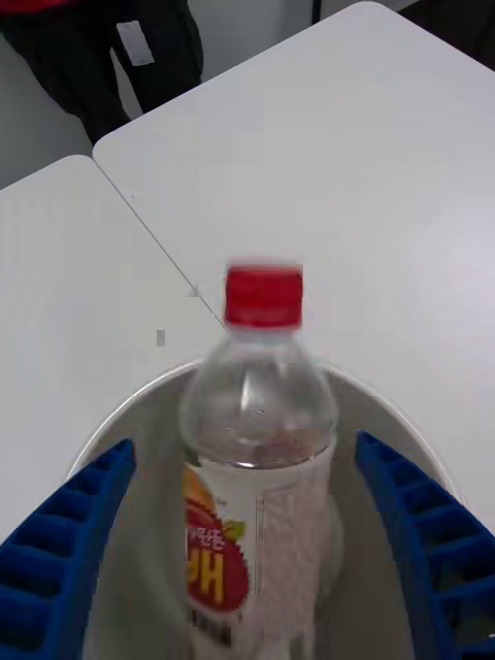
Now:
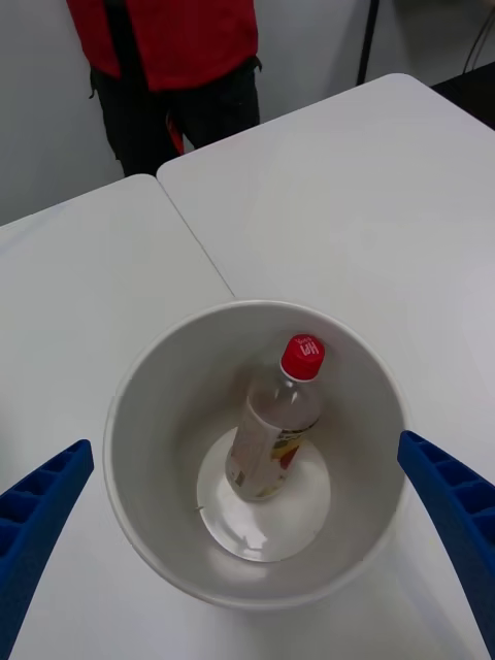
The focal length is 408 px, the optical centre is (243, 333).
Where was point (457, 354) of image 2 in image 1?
[468, 345]
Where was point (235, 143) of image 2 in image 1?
[183, 105]
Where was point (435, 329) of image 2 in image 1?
[441, 317]
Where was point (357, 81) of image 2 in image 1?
[313, 14]
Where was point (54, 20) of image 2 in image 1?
out of view
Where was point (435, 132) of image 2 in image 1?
[416, 72]
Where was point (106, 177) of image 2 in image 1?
[44, 151]
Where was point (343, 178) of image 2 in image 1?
[316, 139]
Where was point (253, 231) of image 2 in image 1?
[216, 215]
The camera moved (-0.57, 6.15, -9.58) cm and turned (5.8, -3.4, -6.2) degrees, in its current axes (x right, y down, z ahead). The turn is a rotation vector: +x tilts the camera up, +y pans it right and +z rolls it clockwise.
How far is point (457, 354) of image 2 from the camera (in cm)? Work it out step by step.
In image 1: (468, 345)
Lens distortion: small
Corrected for the turn = (468, 345) rotated by (-5.8, 3.4, 6.2) degrees = (498, 415)
Shift in y = 415 - 354 = 61 px
Pixels from centre = 415 - 333 = 82 px
Depth = (focal length × move down - pixels from centre × move ahead) / shift = (408 × 6.15 - 82 × (-9.58)) / 61 = (2509.2 - (-785.56)) / 61 = 3294.76 / 61 = 54.0 cm
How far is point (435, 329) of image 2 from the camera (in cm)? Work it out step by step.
In image 1: (441, 317)
Lens distortion: small
Corrected for the turn = (441, 317) rotated by (-5.8, 3.4, 6.2) degrees = (471, 382)
Shift in y = 382 - 329 = 53 px
Pixels from centre = 382 - 333 = 49 px
Depth = (focal length × move down - pixels from centre × move ahead) / shift = (408 × 6.15 - 49 × (-9.58)) / 53 = (2509.2 - (-469.42)) / 53 = 2978.62 / 53 = 56.2 cm
